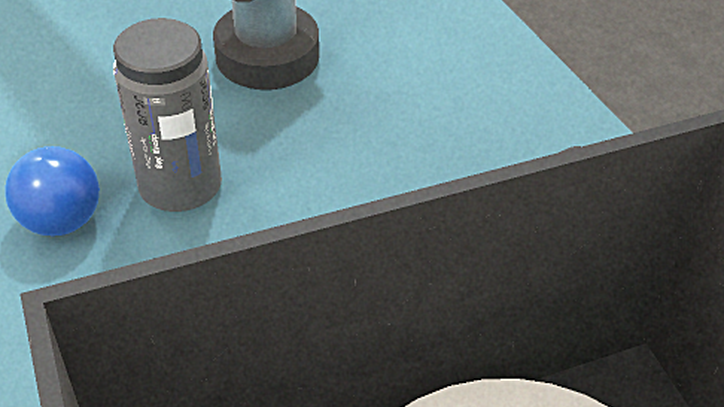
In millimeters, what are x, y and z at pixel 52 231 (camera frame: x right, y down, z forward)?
(-231, 21, 779)

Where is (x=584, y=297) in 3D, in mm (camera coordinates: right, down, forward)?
(145, 61, 663)

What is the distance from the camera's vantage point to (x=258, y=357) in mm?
580

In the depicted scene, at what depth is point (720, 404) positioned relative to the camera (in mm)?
664

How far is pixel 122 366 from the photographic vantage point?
1.779ft

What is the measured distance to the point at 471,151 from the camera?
87.9cm

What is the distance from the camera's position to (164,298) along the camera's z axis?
516 mm

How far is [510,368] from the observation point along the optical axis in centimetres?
69.4

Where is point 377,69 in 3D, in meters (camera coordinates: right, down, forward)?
(0.015, -0.124, 0.953)

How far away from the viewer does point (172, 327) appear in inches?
21.03

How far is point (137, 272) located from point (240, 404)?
0.461 feet

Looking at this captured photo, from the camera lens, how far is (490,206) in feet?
1.83

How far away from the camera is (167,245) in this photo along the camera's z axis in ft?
2.63
